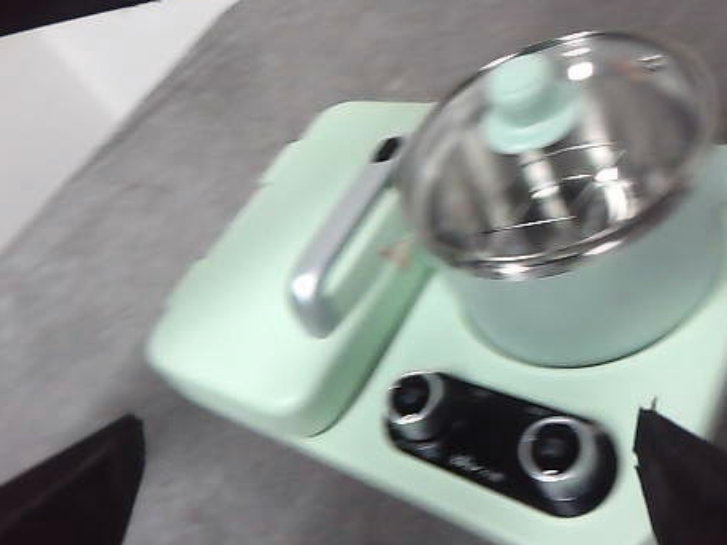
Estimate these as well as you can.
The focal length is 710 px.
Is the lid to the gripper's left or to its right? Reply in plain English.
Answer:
Relative to my fingers, the lid is on my right.
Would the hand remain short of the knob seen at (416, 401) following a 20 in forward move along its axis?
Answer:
Nope
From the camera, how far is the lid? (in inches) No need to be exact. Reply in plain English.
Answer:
The distance between the lens and the lid is 14 in.
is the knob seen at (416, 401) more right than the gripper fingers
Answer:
Yep
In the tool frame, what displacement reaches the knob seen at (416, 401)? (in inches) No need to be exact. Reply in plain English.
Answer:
In gripper coordinates, the offset from the fingertips to the knob seen at (416, 401) is 1 in to the right, 5 in down and 9 in forward.
